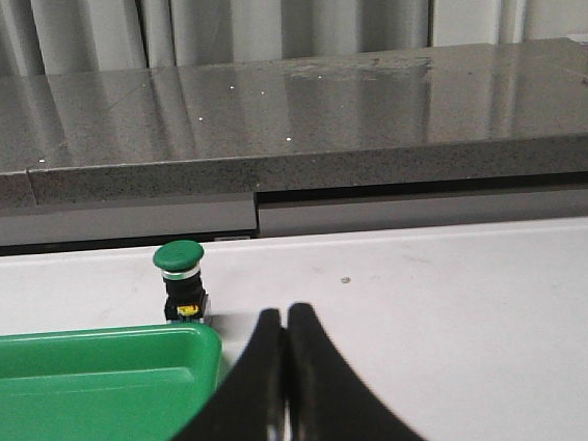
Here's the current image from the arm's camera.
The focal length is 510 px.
1. what depth is point (x=492, y=414) at
Measure in cm.
33.9 centimetres.
2. depth from camera for point (x=41, y=49)
Measure in cm.
106.9 centimetres.
3. What's the camera's distance to point (x=458, y=210) in cm?
56.6 centimetres.
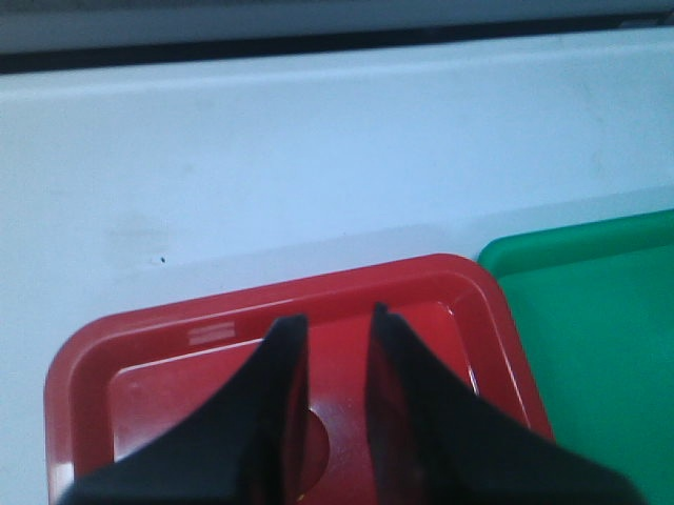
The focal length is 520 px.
4. what depth is point (x=145, y=328) at
Measure in cm.
28.5 centimetres.
5. depth from camera for point (x=371, y=413)
Measure in cm.
11.1 centimetres.
6. What's the camera's distance to point (x=72, y=330) in cm?
30.8 centimetres.
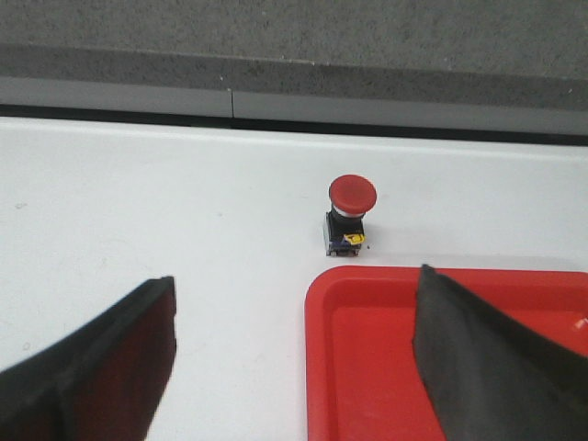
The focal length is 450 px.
7. what depth is point (x=66, y=405) at
Measure in cm.
6.5 centimetres.
8. depth from camera for point (x=19, y=285)
Measure in cm.
37.5 centimetres.
9. What's the camera's distance to point (x=316, y=214) in cm?
43.6 centimetres.
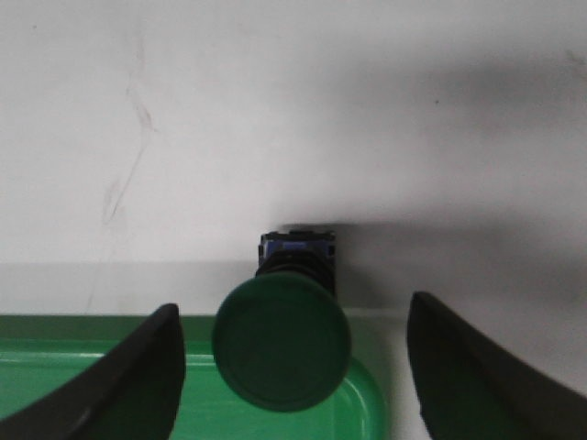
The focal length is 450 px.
10. what depth is point (x=251, y=423) at
Measure in cm.
21.2 centimetres.
11. depth from camera for point (x=440, y=253)
Measure in cm.
19.2 centimetres.
12. What's the camera's distance to point (x=222, y=336) in cm?
12.4 centimetres.
